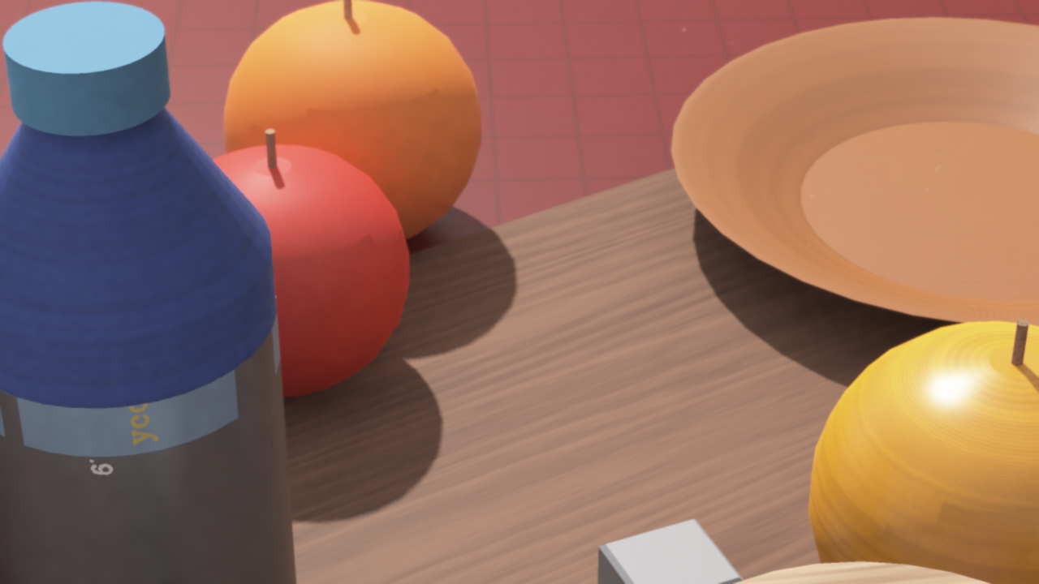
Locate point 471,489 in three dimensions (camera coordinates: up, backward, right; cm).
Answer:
(-4.9, -55.1, -1.2)

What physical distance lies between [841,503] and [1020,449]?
0.041m

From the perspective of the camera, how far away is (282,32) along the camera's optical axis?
24.41 inches

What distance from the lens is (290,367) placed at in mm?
556

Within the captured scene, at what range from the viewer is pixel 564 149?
696mm

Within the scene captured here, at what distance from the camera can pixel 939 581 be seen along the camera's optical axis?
30.9 cm

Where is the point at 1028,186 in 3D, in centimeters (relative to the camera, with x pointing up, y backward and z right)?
(3.2, -66.8, 15.4)

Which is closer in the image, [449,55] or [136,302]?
[136,302]

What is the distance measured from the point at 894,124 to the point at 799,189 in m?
0.053

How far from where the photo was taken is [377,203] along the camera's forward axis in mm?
567

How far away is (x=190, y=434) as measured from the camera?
0.432 m

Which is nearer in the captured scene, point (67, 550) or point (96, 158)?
point (96, 158)

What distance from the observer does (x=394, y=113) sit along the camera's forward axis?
23.78 inches

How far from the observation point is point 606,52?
75.3cm

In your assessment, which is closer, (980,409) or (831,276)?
(980,409)

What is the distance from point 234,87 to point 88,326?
0.219 meters

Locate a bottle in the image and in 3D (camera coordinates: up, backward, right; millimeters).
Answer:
[131, 327], at (-7, -415, -73)

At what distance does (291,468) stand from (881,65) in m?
0.261
